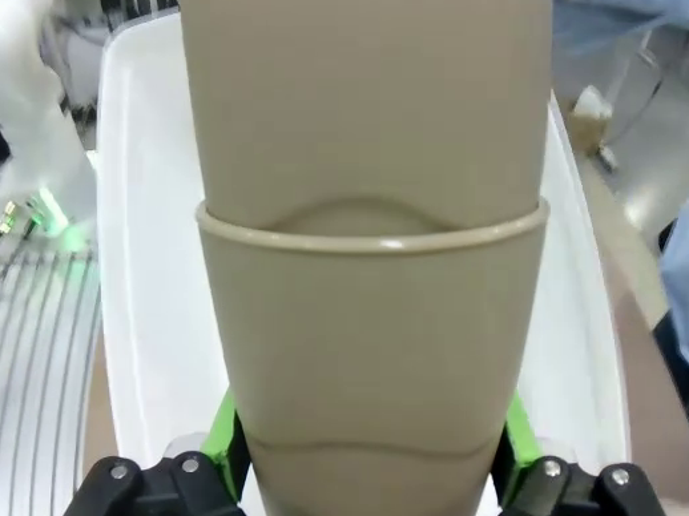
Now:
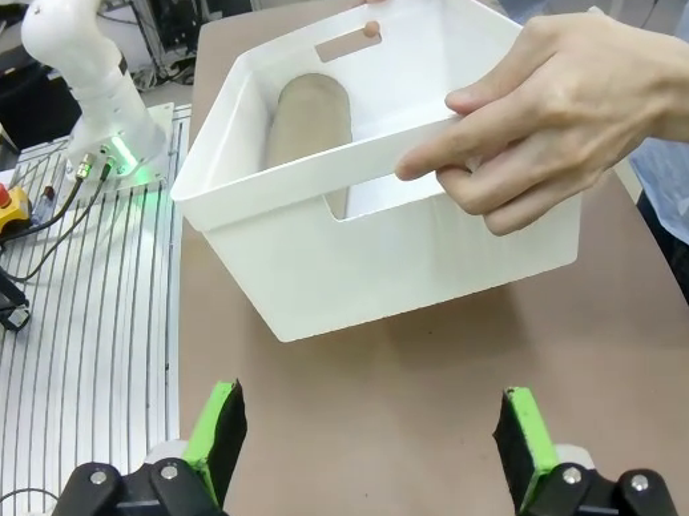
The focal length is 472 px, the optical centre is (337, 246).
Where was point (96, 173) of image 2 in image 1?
[20, 227]
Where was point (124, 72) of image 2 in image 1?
[65, 112]
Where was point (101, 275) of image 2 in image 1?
[11, 354]
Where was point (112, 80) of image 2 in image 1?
[49, 120]
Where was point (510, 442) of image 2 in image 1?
on the gripper
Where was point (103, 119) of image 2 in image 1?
[32, 165]
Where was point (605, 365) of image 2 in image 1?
out of view
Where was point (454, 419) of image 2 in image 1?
out of view
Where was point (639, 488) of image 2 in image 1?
on the gripper
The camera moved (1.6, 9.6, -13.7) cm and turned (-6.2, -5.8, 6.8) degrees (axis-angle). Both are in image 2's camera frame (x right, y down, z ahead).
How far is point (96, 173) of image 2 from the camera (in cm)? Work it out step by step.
In image 1: (20, 227)
Lens distortion: too large to triangulate
Depth by eye ≈ 81.8 cm
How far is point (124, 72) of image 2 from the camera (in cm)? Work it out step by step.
In image 1: (65, 112)
Lens distortion: too large to triangulate
Depth by eye ≈ 76.3 cm
